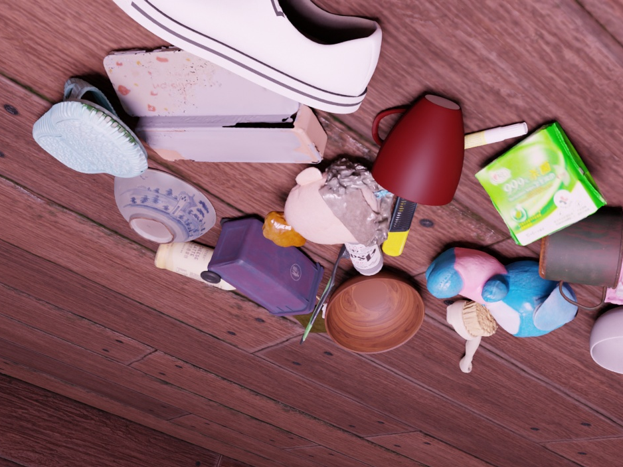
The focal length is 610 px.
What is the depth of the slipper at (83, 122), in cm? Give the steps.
Edge pixels: (52, 106), (142, 173)
Actual size across the line of sight ≈ 13.1 cm
Size in pixels = √((142 - 52)² + (173 - 106)²) = 112 px
Distance = focal length × actual size / size in pixels = 610 × 13.1 / 112 = 71.3 cm
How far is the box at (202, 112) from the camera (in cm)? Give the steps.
Edge pixels: (104, 58), (322, 156)
Actual size across the line of sight ≈ 25.7 cm
Size in pixels = √((322 - 104)² + (156 - 58)²) = 239 px
Distance = focal length × actual size / size in pixels = 610 × 25.7 / 239 = 65.6 cm
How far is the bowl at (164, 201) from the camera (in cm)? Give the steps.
Edge pixels: (117, 205), (213, 205)
Actual size across the line of sight ≈ 13.6 cm
Size in pixels = 213 - 117 = 96 px
Distance = focal length × actual size / size in pixels = 610 × 13.6 / 96 = 86.4 cm
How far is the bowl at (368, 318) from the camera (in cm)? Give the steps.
Edge pixels: (325, 313), (424, 313)
Actual size across the line of sight ≈ 14.9 cm
Size in pixels = 424 - 325 = 99 px
Distance = focal length × actual size / size in pixels = 610 × 14.9 / 99 = 91.8 cm
